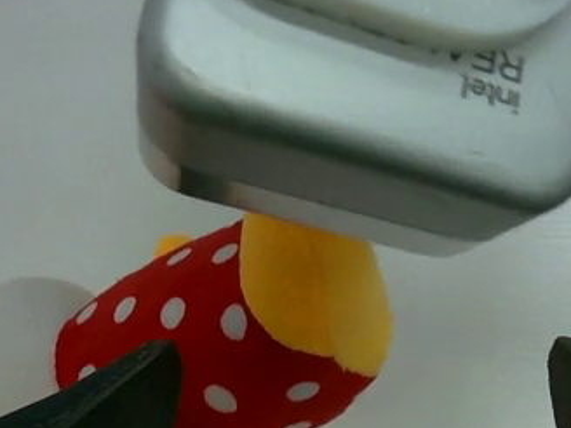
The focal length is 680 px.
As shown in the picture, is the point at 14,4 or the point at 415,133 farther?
the point at 14,4

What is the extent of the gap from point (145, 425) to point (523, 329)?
13.05 inches

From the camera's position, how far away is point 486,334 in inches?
16.22

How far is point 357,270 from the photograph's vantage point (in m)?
0.153

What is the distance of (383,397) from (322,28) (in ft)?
1.260

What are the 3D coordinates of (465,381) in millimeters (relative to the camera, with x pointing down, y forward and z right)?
(104, 406, 111)

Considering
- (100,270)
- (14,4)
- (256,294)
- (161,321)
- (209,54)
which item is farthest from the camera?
(14,4)

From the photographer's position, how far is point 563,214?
0.426 m

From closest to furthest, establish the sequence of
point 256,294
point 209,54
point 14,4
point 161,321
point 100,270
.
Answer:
point 209,54 < point 256,294 < point 161,321 < point 100,270 < point 14,4

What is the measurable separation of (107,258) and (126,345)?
31.6 centimetres

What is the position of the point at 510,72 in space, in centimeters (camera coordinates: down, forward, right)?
(-1.2, 5.7, 1.9)

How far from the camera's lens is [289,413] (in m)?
0.165

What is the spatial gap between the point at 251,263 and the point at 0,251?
1.310 feet

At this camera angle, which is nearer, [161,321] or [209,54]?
[209,54]

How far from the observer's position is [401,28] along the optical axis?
55 millimetres

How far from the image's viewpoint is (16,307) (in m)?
0.210

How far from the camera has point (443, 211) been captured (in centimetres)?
6.3

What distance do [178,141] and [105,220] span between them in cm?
44.5

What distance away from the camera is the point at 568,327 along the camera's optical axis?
0.403m

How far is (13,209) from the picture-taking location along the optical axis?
0.511 m

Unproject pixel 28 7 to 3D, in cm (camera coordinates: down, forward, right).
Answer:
(-15.9, 56.5, -19.8)

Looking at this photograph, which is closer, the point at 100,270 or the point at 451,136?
the point at 451,136
